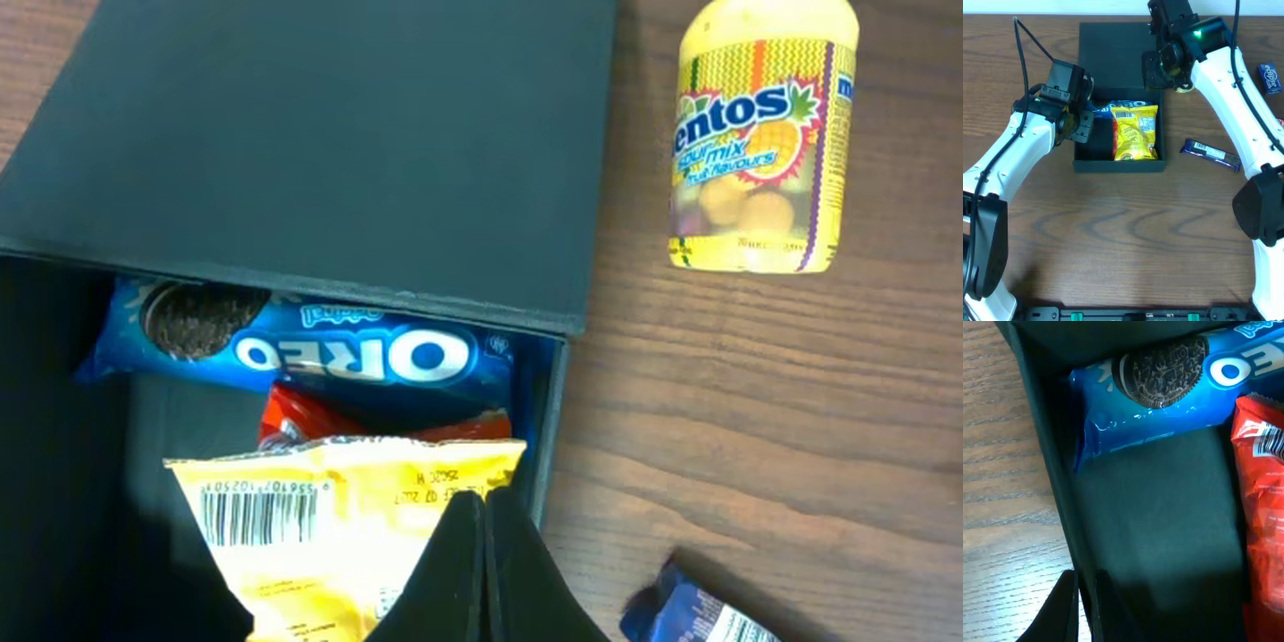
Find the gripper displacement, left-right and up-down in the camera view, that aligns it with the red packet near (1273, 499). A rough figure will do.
right by 9 cm, up by 1 cm

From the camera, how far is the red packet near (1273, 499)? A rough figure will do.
13 cm

